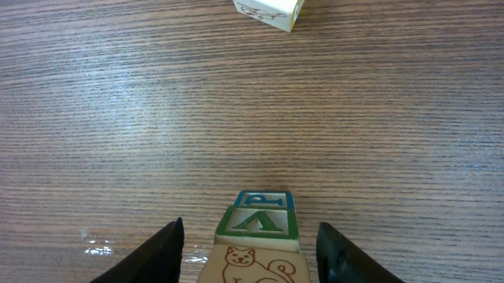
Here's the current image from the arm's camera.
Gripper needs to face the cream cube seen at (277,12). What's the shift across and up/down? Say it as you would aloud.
Right by one centimetre and up by eight centimetres
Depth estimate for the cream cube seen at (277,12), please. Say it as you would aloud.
Eleven centimetres
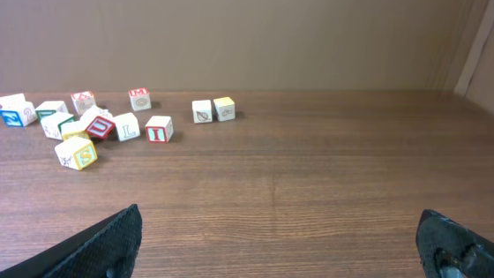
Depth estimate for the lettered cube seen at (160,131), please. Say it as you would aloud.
Forty-three centimetres
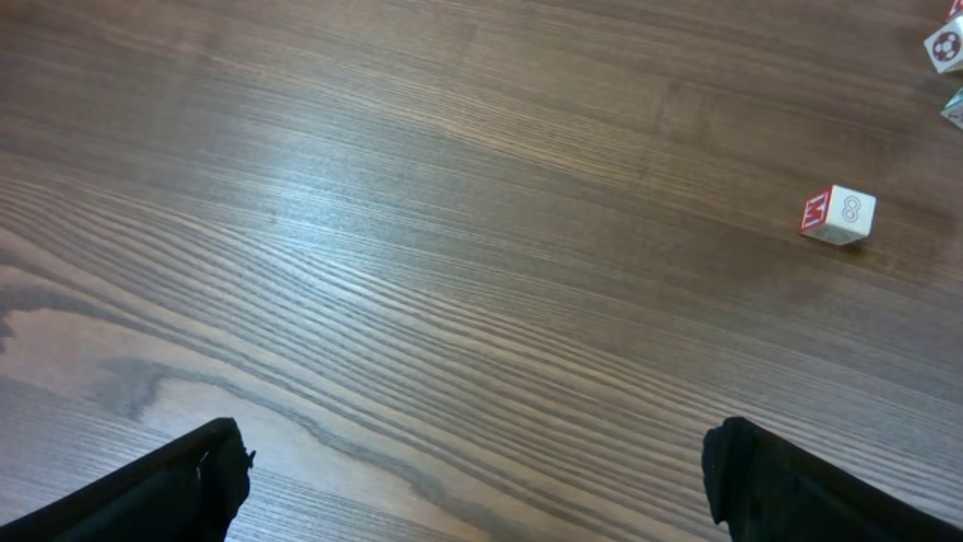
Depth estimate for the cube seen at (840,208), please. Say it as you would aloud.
Thirty-three centimetres
